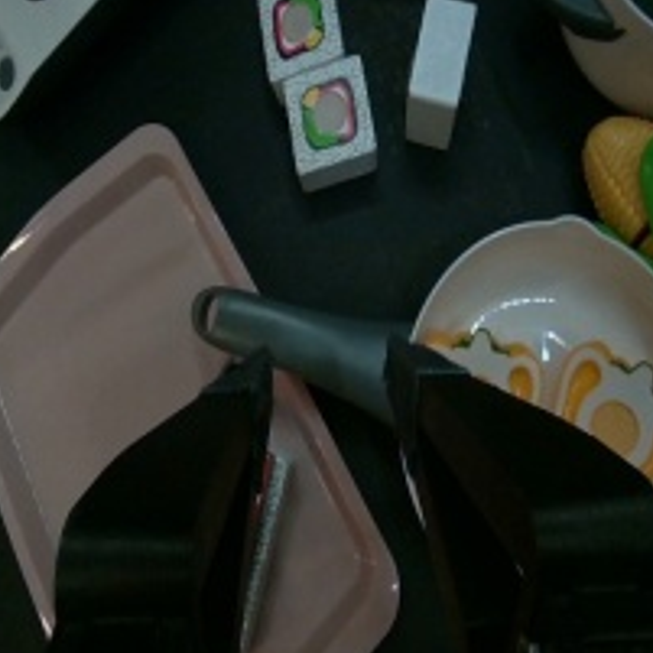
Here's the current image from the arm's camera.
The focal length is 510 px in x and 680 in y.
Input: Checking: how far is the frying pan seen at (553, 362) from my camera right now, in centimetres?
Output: 20.7
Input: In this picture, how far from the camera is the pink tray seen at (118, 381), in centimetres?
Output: 25.5
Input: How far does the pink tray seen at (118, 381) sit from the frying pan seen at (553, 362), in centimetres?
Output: 20.2
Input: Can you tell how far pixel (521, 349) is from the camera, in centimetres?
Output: 20.9
